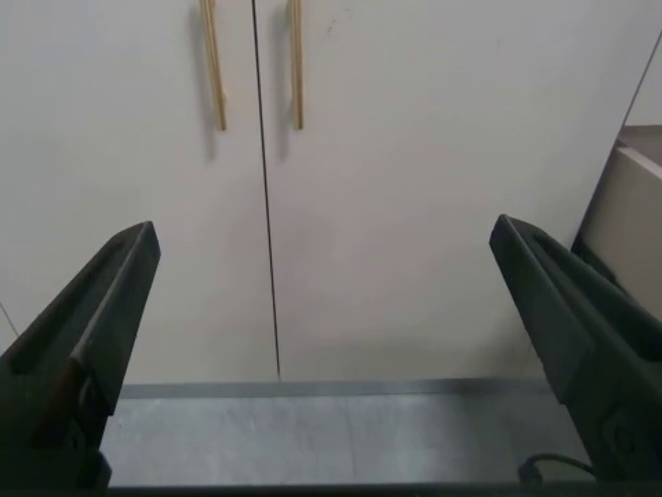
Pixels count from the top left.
Using depth, how far is pixel (531, 369) from pixel (610, 120) in cm? Roughly is fine. Reply in plain English.
Straight line: 42 centimeters.

Pixel (508, 333) and pixel (164, 101): which of them is farther from the lens? Reply in plain English.
Farther: pixel (508, 333)

ok so pixel (610, 120) and pixel (235, 316), which one is further away from the camera in this shot
Reply in plain English.
pixel (235, 316)

What depth would a depth sensor at the camera report for pixel (257, 384) in cm? Roughly is fine. Reply in plain English.
Maybe 79 centimeters.

Please report the distance between the lens and pixel (531, 369). Report lengths in cm. Roughly is fine. Reply in plain English.
Pixel (531, 369) sits about 77 centimeters away.

